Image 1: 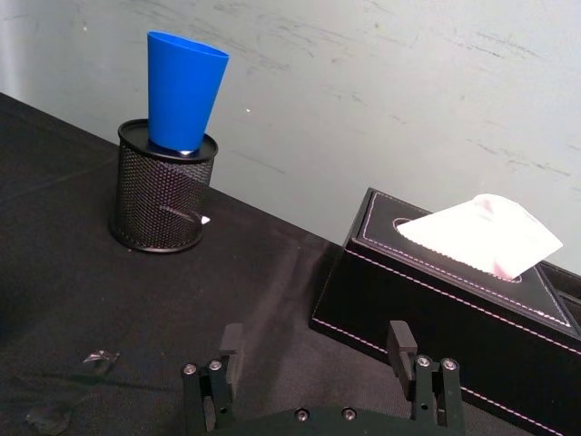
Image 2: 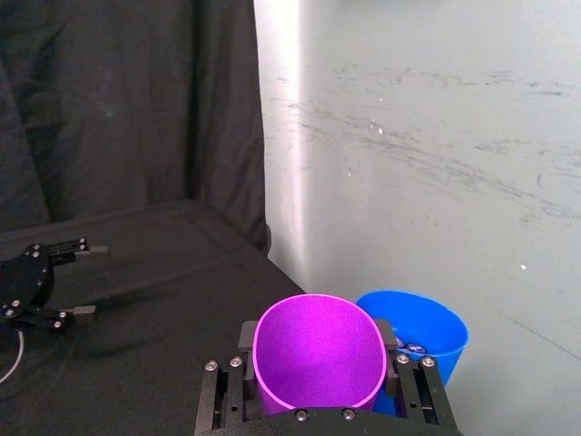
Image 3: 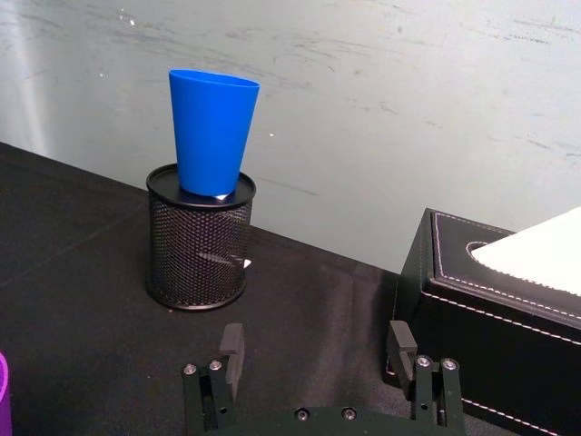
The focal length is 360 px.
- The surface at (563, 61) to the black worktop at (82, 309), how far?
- Roughly 25.1 inches
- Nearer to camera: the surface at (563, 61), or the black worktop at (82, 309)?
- The black worktop at (82, 309)
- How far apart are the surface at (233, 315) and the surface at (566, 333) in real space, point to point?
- Roughly 9.0 inches
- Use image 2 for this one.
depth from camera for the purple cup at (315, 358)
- Roughly 6.6 inches
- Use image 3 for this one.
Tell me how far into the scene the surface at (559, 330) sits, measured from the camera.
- Roughly 8.1 inches
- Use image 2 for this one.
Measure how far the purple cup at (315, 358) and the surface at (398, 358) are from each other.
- Roughly 1.7 inches
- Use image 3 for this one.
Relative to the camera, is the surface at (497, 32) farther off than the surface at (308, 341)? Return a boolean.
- True
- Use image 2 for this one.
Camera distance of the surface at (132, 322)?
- Roughly 18.3 inches
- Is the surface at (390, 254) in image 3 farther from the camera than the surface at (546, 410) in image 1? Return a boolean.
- True
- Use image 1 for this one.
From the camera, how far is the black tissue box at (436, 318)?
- Roughly 10.6 inches
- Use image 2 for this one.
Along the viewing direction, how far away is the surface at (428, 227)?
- Roughly 25.6 inches
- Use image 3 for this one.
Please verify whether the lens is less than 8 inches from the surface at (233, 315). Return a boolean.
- False
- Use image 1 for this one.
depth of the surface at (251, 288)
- Roughly 13.0 inches
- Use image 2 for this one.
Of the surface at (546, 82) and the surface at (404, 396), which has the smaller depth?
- The surface at (404, 396)
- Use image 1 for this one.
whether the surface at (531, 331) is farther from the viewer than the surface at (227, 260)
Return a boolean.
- False
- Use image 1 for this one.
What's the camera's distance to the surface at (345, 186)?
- Roughly 27.3 inches
